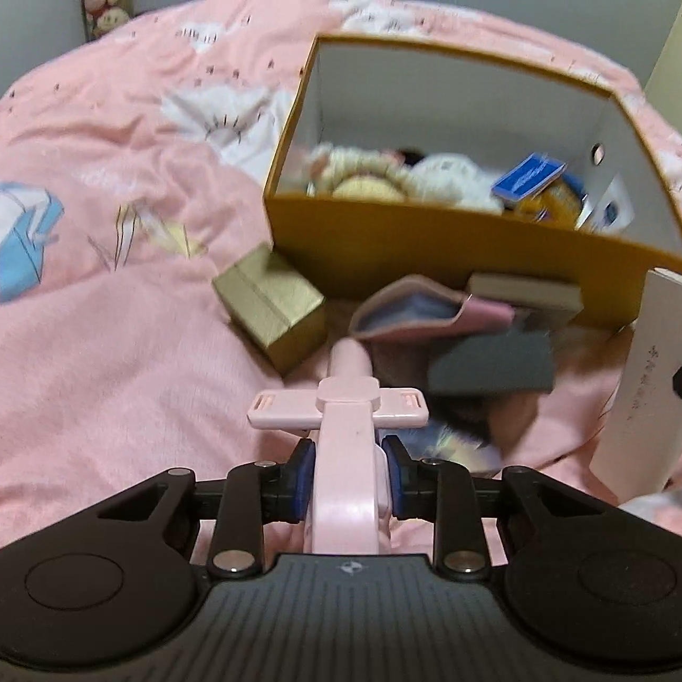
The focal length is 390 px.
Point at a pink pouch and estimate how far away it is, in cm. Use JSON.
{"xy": [414, 310], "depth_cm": 22.0}
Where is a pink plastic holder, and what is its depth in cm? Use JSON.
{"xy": [349, 510], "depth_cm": 10.1}
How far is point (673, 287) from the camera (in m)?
0.161
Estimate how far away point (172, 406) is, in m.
0.183
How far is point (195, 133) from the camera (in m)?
0.336
